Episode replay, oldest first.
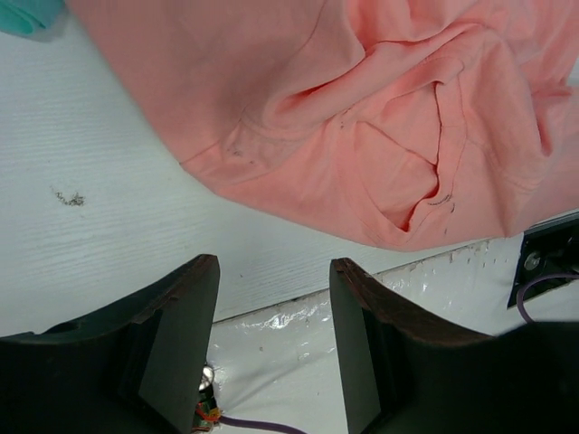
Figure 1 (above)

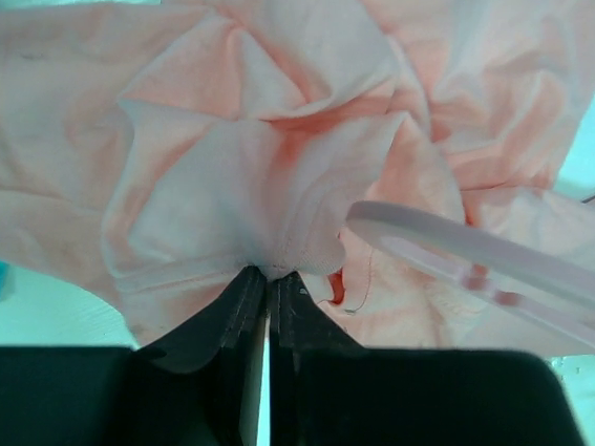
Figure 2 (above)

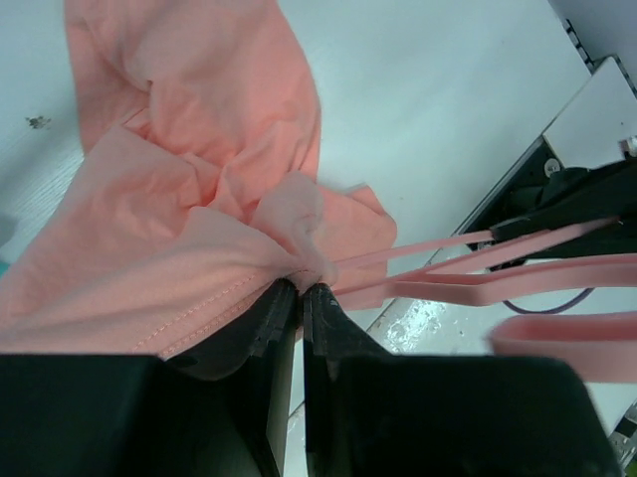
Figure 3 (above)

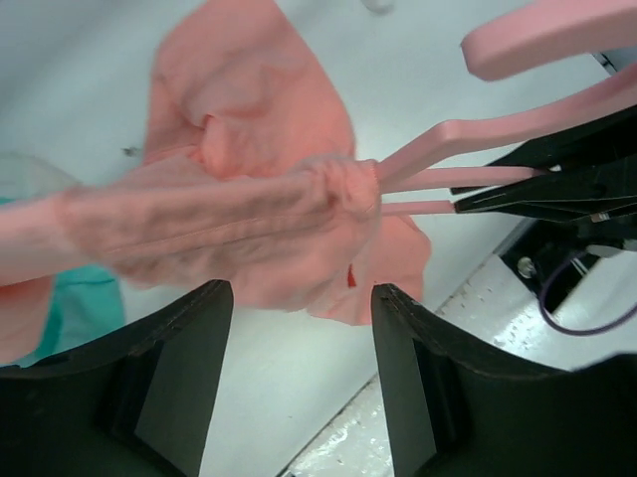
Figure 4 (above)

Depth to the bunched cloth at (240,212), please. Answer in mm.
146
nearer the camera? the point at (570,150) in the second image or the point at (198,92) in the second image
point at (198,92) in the second image
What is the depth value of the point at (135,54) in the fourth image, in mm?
516
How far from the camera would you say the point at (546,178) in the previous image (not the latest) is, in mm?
583
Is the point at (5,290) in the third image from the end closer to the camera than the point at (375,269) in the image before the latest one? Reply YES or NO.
YES
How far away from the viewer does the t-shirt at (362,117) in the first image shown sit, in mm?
290
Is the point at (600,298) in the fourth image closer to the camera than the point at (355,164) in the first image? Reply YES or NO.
NO
